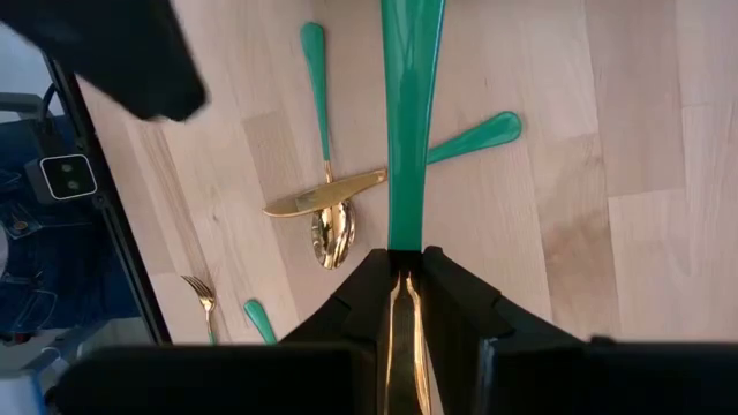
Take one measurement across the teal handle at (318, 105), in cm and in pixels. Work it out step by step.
Physical size ≈ 11.2 cm
Opposite edges: (311, 22), (324, 160)
Size in the image = √((324 − 311)² + (160 − 22)²) = 139 px
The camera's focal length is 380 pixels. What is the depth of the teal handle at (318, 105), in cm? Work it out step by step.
Distance from the camera = focal length × physical size ÷ size in the image = 380 × 11.2 ÷ 139 = 30.6 cm
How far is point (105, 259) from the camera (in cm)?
73.8
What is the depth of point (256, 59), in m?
0.328
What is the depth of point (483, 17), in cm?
26.7
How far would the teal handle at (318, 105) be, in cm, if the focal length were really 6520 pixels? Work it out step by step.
Distance from the camera = focal length × physical size ÷ size in the image = 6520 × 11.2 ÷ 139 = 525.4 cm
